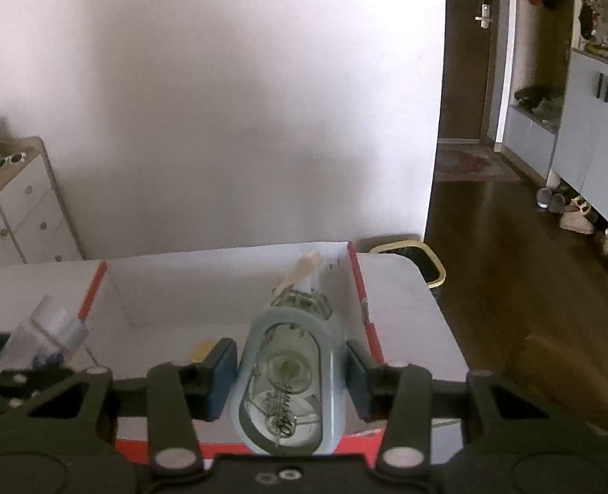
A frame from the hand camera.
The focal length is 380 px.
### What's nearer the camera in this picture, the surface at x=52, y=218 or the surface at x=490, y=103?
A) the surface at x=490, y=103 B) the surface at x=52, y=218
B

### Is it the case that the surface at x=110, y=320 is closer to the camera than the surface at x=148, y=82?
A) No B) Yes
B

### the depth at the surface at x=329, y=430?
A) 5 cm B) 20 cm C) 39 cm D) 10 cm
D

